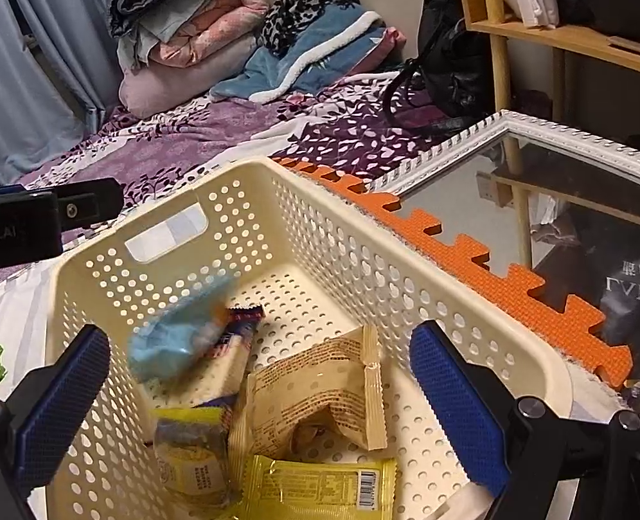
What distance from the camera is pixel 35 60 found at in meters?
1.04

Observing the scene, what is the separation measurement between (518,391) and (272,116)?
94.6 cm

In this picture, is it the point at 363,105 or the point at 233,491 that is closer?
the point at 233,491

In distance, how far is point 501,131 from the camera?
0.48m

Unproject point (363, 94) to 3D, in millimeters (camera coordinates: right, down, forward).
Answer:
(117, -403, 918)

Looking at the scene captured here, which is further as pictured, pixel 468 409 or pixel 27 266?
pixel 27 266

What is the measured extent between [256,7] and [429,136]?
886 millimetres

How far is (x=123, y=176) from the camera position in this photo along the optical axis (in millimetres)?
929

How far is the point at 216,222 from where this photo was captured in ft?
1.03

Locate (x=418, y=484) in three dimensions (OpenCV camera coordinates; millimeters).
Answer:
(57, 122, 186)

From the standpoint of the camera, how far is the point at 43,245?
101mm

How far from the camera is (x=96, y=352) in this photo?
0.10m

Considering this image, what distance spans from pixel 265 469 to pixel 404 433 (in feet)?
0.27

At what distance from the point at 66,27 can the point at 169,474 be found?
1.65 meters

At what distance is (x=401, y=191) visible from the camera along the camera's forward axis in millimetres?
439

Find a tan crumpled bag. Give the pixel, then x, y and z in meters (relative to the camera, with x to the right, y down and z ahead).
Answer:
(319,396), at (0.001, 0.069, 0.192)

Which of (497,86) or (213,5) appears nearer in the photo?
(497,86)

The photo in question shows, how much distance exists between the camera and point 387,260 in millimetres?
191
